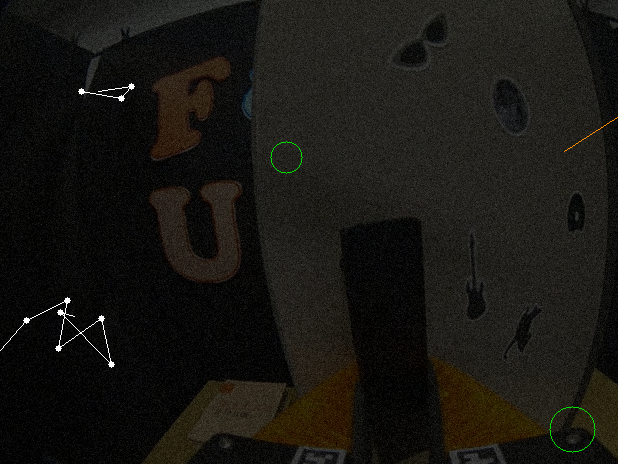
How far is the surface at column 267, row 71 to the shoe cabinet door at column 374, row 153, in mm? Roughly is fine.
65
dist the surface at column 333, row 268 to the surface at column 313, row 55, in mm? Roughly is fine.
110
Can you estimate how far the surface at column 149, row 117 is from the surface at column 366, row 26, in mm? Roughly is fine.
811
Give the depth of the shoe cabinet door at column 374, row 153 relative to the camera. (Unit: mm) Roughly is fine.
144
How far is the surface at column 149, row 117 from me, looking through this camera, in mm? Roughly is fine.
760
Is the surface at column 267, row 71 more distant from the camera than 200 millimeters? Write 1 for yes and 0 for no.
0
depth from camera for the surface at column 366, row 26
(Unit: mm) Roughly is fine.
134
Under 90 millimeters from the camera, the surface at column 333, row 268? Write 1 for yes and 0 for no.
0
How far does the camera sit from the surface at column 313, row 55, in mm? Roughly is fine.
130
